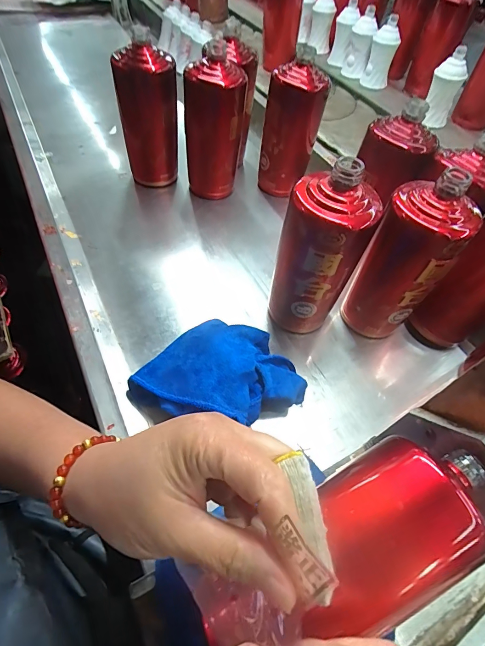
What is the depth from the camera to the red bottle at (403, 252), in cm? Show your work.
Edge pixels: (465, 170), (349, 328)
Real size across the line of sight ≈ 21.1 cm
Apparent size = sqrt((465 - 349)^2 + (328 - 170)^2) = 196 px
Focal length ≈ 350 px
Distance = focal length * real size / apparent size = 350 * 21.1 / 196 = 37.7 cm
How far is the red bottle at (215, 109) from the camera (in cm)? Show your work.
Edge pixels: (215, 38), (215, 200)
Real size across the line of sight ≈ 25.1 cm
Apparent size = 200 - 38 = 162 px
Distance = focal length * real size / apparent size = 350 * 25.1 / 162 = 54.2 cm
